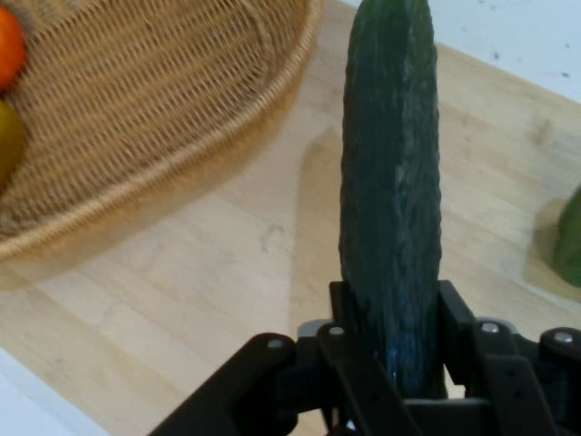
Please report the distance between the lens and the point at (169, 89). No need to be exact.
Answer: In camera coordinates, the point at (169, 89) has a depth of 42 cm.
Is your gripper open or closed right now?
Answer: Closed around an object
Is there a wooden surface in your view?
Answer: Yes, there is a light wooden surface in view.
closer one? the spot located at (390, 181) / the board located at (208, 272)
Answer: Of the spot located at (390, 181) and the board located at (208, 272), the lower depth value goes to the spot located at (390, 181).
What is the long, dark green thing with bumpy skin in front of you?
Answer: It is a cucumber.
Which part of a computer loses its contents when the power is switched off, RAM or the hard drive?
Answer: RAM
